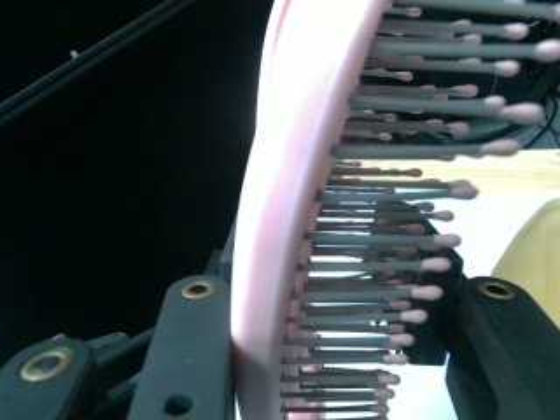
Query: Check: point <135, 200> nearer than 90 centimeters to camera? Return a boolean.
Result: False
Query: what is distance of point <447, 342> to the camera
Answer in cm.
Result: Around 7.7 centimeters.
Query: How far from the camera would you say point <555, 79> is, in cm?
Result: Around 148.8 centimeters.
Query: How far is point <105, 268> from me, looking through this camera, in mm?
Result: Around 1099 millimeters.
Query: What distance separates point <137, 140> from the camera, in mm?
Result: Around 1071 millimeters.
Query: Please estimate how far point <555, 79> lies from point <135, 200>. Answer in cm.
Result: Around 164.0 centimeters.
